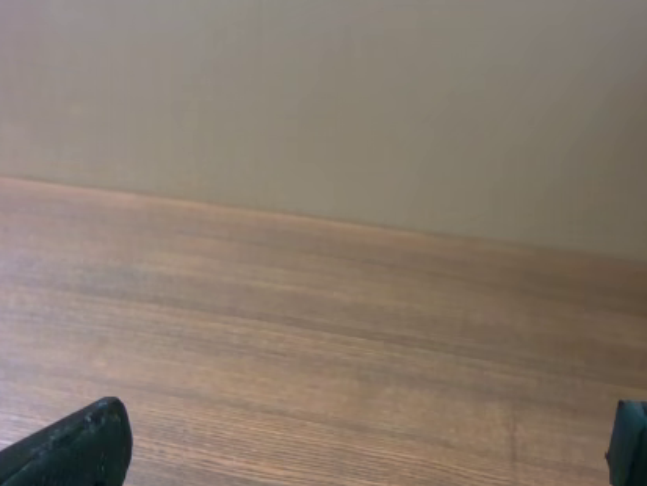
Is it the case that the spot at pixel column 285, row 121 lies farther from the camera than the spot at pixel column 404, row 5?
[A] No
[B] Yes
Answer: [B]
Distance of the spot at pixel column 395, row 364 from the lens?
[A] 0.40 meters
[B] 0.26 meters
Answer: [A]
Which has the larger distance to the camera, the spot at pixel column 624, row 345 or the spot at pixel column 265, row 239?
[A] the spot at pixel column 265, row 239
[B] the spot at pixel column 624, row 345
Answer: [A]
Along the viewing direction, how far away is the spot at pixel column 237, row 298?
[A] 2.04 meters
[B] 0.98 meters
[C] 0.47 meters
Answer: [C]
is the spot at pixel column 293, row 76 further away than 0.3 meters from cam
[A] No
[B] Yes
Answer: [B]
